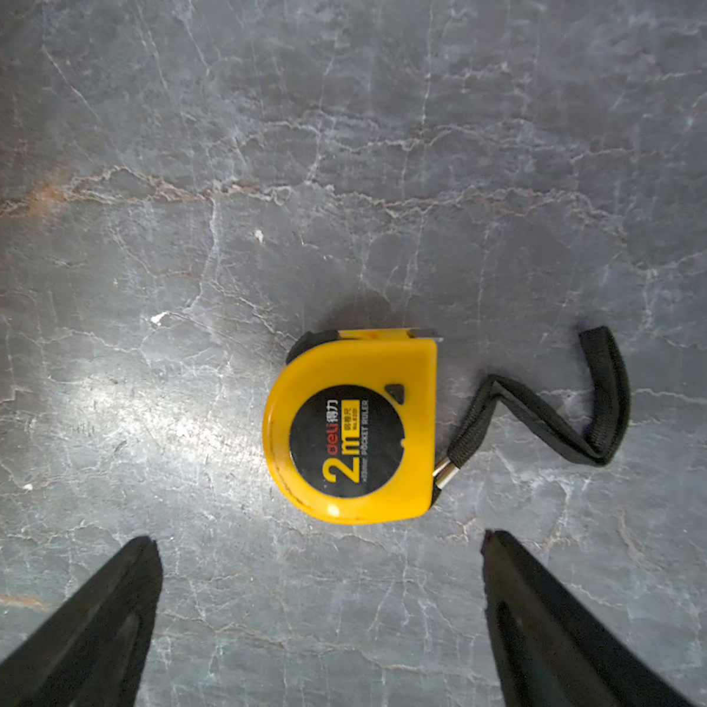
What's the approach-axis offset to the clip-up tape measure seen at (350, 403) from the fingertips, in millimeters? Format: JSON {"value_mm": 37}
